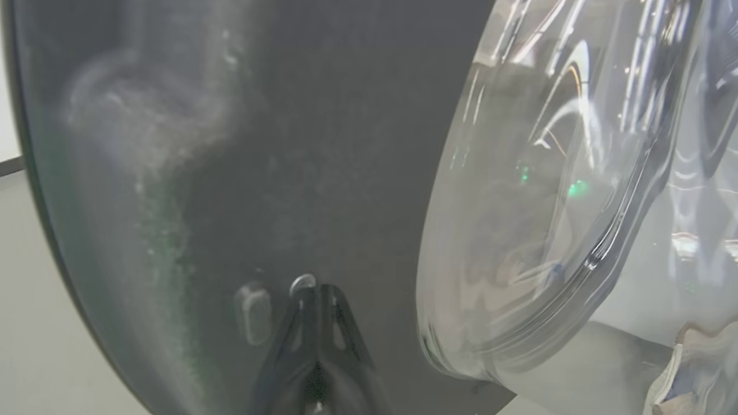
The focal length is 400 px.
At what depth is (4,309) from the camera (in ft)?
2.301

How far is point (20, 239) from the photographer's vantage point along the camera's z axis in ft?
2.826

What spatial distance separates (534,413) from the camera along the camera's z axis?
0.533 m

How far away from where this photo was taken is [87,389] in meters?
0.576

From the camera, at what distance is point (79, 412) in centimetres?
54.9

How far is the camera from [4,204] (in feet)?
3.203
